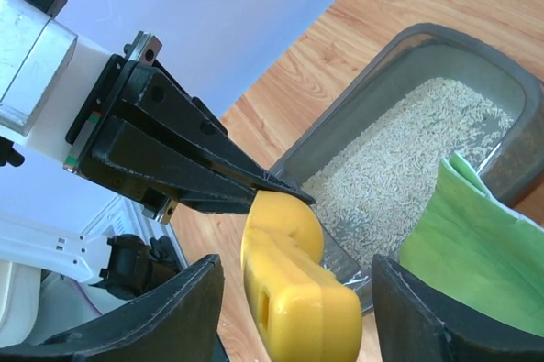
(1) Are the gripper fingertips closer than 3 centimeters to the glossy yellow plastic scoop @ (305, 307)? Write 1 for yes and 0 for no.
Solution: 0
